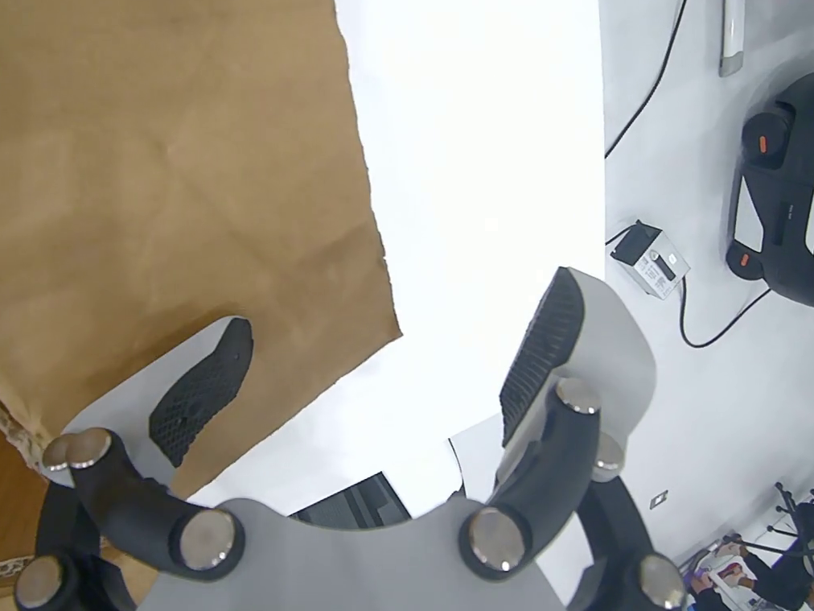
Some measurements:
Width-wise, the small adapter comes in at 14.7 cm.
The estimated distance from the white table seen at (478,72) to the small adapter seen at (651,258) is 105.5 cm.
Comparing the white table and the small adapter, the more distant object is the small adapter.
